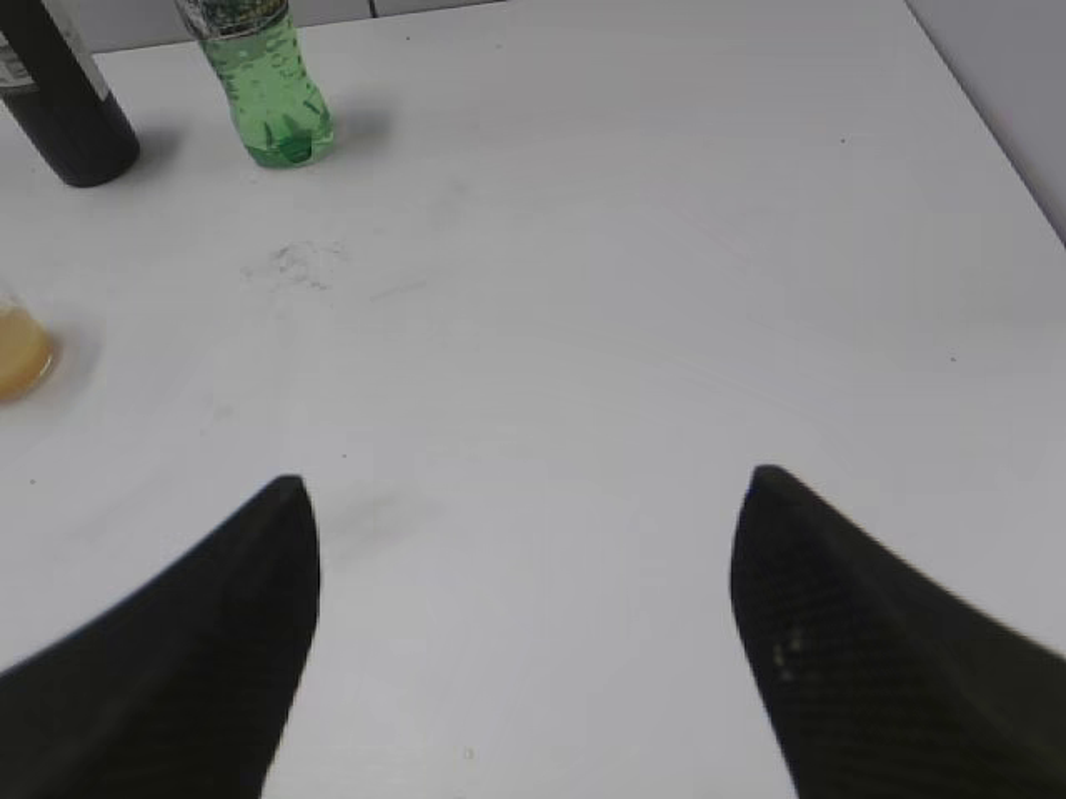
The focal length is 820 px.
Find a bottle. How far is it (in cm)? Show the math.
Pixel: (54, 87)
Opposite edges: (14, 114), (95, 68)
Apparent size = √((95 - 14)² + (114 - 68)²) = 93 px
Physical size ≈ 5.6 cm
Distance = focal length × physical size / apparent size = 820 × 5.6 / 93 = 49.4 cm
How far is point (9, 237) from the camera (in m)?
0.530
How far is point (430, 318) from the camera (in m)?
0.450
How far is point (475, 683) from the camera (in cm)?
32.9
